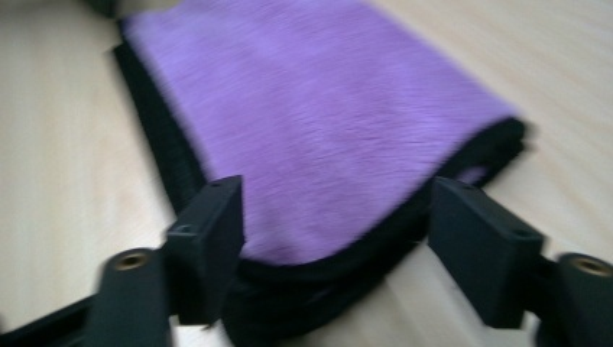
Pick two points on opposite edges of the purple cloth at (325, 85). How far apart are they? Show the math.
Real size ~ 14.0 cm
Edges: (197, 154), (417, 37)
Size in pixels = sqrt((417 - 197)**2 + (154 - 37)**2) = 249 px
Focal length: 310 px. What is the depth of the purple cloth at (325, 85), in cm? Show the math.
Distance from the camera = focal length * real size / size in pixels = 310 * 14.0 / 249 = 17.4 cm
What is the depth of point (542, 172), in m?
0.146
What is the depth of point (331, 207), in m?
0.135
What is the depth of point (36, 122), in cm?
18.0
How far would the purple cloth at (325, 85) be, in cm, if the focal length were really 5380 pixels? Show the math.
Distance from the camera = focal length * real size / size in pixels = 5380 * 14.0 / 249 = 302.5 cm
